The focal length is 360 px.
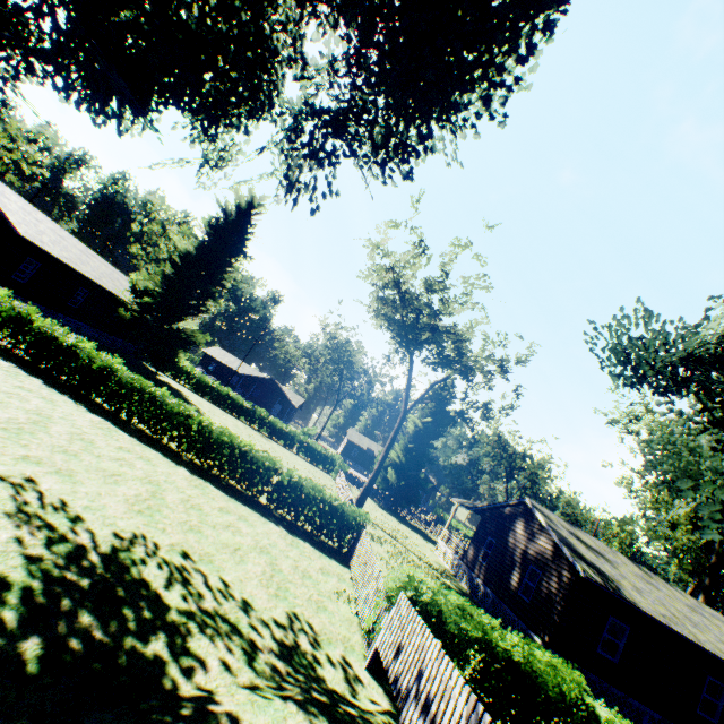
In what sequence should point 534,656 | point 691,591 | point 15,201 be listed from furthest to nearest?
point 691,591, point 15,201, point 534,656

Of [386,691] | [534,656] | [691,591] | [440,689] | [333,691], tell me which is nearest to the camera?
[440,689]

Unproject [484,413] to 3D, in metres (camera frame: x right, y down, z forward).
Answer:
(10.73, 4.50, 31.66)

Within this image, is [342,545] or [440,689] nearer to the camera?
[440,689]

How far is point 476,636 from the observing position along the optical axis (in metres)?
8.54

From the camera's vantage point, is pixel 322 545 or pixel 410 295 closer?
pixel 322 545

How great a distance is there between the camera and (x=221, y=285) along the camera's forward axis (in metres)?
35.2

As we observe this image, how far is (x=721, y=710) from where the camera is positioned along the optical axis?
1573 centimetres

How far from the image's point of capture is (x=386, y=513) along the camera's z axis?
119 feet

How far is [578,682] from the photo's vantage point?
8.42m

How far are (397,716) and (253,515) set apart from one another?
830 centimetres

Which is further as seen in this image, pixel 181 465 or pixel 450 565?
pixel 450 565

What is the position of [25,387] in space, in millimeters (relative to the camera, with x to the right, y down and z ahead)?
(-11650, 881, 12531)

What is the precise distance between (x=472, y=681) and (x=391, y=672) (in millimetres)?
2727

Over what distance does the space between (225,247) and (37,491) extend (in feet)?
103

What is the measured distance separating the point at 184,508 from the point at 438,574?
18.0 metres

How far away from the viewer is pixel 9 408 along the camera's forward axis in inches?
405

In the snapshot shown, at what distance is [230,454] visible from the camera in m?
15.3

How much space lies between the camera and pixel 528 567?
1908 cm

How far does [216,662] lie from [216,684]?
0.45 m

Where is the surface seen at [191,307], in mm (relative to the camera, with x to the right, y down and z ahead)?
(-15711, -5063, 33406)

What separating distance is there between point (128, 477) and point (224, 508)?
3.33 meters

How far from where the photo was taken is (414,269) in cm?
2809
